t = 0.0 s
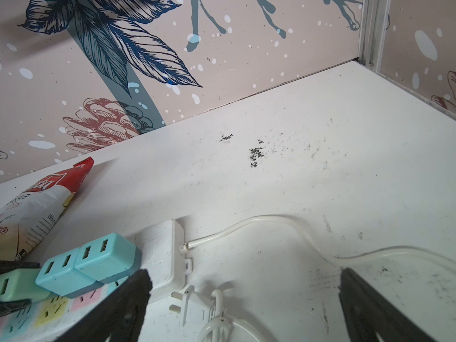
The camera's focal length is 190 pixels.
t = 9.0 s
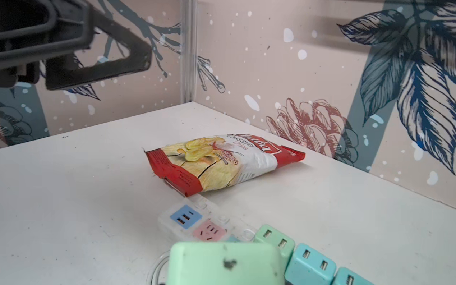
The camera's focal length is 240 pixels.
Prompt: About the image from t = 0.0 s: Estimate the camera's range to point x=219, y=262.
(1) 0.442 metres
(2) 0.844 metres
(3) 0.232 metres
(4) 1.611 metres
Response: 3

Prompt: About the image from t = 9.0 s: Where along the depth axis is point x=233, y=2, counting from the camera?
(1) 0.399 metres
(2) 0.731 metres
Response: 2

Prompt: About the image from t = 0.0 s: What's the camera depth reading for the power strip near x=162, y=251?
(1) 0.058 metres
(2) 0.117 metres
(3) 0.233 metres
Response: 3

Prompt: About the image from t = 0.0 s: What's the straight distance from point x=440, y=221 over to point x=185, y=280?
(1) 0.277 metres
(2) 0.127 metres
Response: 1

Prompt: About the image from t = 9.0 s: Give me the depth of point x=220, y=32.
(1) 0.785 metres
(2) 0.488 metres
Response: 1

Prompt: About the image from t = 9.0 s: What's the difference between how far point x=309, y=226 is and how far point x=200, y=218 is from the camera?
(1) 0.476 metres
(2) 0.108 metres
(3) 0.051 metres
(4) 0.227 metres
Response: 3

